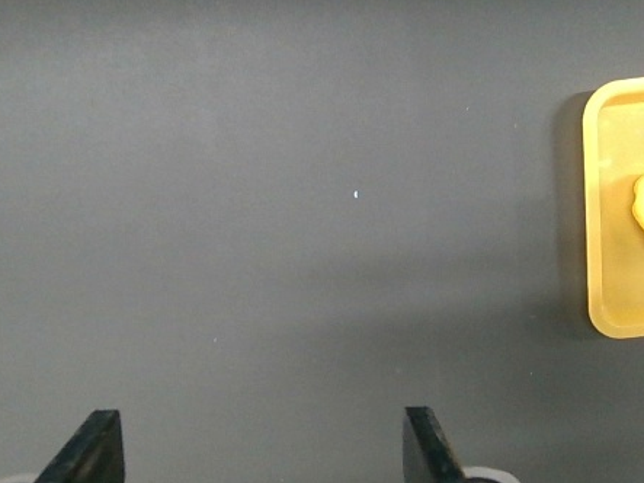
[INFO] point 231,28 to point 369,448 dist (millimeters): 476
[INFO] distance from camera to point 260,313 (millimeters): 607
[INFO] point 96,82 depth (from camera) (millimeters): 563
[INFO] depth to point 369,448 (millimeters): 636
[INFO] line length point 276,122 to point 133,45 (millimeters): 164
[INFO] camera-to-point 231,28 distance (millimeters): 561
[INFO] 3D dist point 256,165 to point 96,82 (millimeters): 183
